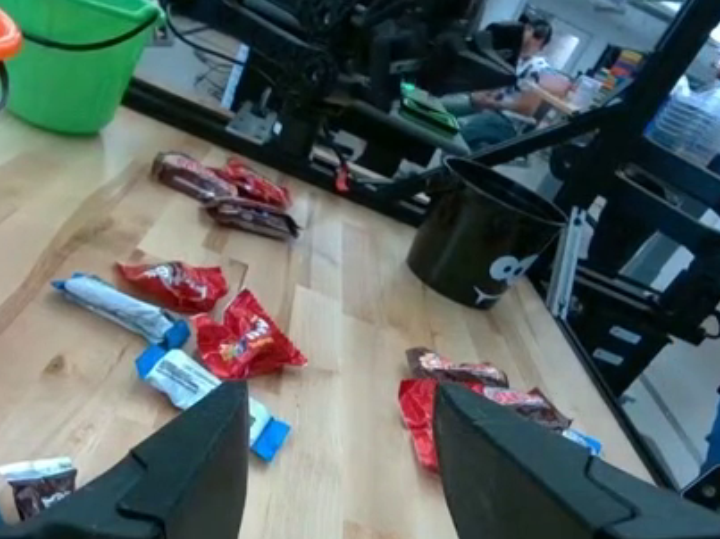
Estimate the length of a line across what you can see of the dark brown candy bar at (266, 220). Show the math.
Actual size ≈ 9.6 cm
Edge pixels: (206, 204), (300, 229)
Size in pixels = √((300 − 206)² + (229 − 204)²) = 97 px
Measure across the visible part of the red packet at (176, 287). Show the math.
Actual size ≈ 6.9 cm
Edge pixels: (134, 287), (227, 287)
Size in pixels = 227 − 134 = 93 px
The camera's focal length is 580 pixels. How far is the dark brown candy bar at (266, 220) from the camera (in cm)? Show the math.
Distance = focal length × actual size ÷ size in pixels = 580 × 9.6 ÷ 97 = 57.4 cm
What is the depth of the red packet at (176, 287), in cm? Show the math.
Distance = focal length × actual size ÷ size in pixels = 580 × 6.9 ÷ 93 = 43.0 cm
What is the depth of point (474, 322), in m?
0.589
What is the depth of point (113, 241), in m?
0.442
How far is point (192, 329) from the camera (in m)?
0.382
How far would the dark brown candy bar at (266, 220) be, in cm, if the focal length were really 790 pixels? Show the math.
Distance = focal length × actual size ÷ size in pixels = 790 × 9.6 ÷ 97 = 78.2 cm
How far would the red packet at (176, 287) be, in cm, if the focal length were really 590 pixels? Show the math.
Distance = focal length × actual size ÷ size in pixels = 590 × 6.9 ÷ 93 = 43.8 cm
